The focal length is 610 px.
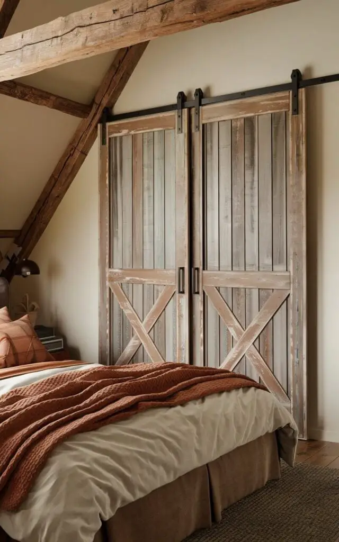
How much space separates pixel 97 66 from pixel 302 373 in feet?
9.48

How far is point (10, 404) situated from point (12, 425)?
298 mm

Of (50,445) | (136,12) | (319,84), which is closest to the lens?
(50,445)

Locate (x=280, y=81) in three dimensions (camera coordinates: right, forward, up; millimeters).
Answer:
(775, 4270, 1325)

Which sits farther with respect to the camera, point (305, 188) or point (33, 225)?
point (33, 225)

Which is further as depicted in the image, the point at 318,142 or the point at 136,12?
the point at 318,142

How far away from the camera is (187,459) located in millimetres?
2631

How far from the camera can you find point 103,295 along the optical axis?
5117 millimetres

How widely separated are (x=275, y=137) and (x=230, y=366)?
1666 mm

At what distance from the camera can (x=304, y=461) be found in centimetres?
372

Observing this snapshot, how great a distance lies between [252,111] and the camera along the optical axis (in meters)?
4.33

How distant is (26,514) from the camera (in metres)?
2.10

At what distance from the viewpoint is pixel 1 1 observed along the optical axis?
3926 mm

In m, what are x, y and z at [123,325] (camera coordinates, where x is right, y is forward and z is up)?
(-0.38, 5.03, -0.45)

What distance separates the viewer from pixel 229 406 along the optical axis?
3004 millimetres

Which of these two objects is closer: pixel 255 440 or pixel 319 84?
pixel 255 440

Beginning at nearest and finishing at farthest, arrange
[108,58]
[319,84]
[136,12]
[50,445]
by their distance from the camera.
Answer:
[50,445], [136,12], [319,84], [108,58]

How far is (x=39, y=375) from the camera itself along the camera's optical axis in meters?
3.45

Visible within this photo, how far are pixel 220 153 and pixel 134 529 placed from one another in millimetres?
2863

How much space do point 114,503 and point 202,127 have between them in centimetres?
305

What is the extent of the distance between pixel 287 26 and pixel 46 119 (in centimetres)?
200

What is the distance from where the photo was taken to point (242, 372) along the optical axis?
174 inches

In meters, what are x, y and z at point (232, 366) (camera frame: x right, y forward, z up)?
(0.46, 4.45, -0.69)
